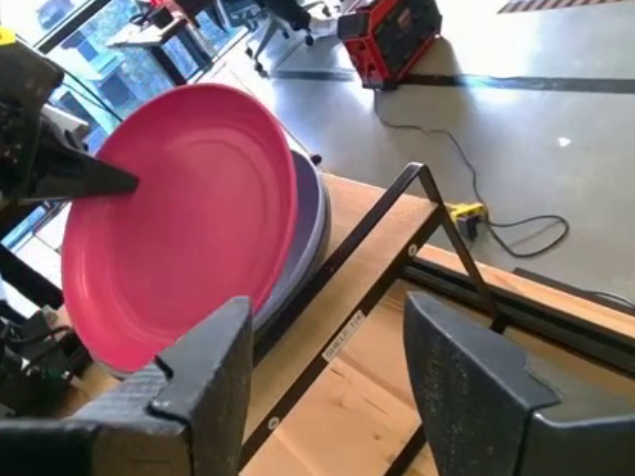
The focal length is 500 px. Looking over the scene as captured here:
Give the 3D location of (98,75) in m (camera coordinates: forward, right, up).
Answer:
(3.073, -1.411, 1.047)

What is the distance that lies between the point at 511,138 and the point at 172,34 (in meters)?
1.47

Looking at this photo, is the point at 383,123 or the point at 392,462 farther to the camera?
the point at 383,123

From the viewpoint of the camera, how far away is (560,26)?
218.8cm

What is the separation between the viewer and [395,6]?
235.8 cm

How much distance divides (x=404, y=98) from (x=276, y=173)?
2220mm

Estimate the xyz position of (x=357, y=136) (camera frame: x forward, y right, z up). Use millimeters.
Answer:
(2375, 186, 481)

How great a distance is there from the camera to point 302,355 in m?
0.28

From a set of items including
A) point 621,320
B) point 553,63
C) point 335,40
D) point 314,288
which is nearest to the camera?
point 314,288

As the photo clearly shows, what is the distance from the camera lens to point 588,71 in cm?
191.3

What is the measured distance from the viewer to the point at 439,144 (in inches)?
80.41

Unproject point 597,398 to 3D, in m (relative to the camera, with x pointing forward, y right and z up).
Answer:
(0.066, 0.036, -0.021)

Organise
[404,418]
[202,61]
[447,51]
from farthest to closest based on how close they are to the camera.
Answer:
1. [202,61]
2. [447,51]
3. [404,418]

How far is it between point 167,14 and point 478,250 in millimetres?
1701

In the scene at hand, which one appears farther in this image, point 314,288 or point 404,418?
point 404,418

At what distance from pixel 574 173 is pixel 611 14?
0.92 m

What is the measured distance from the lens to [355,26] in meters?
2.32

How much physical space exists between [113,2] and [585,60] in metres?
2.62

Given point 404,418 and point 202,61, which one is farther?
point 202,61

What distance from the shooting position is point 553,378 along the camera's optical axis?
0.07m

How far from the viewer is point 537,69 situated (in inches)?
81.20

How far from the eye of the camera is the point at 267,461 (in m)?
0.42

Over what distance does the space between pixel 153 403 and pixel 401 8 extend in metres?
2.62
